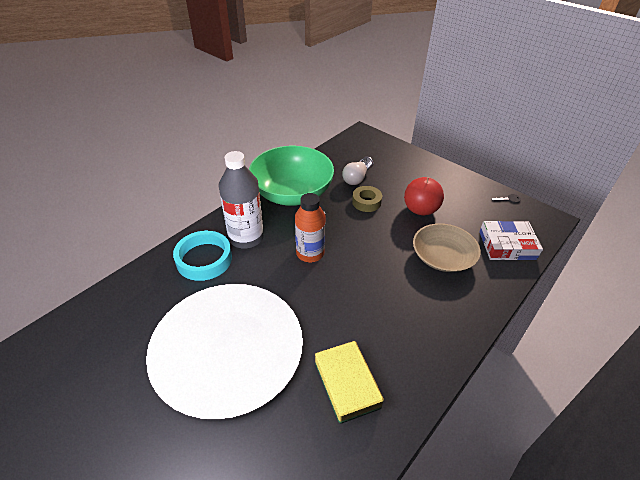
how far away is the bowl at (291, 173) from the camera in this shot
(in meters) No need to be exact.
Answer:
0.9
Now determine: the box at (510, 240) or pixel (147, 132), which is farther from the camera?
Answer:
pixel (147, 132)
Given 0.44 m, is pixel (589, 70) nearer the camera than that? Return a boolean.
Answer:
false
What's the distance to pixel (250, 201) from the camera position (meters)? No need to be exact.
Answer:
0.7
Am I right that pixel (337, 123) is closer to the camera than the plate at (224, 351), or not? Return a boolean.
Answer:
false
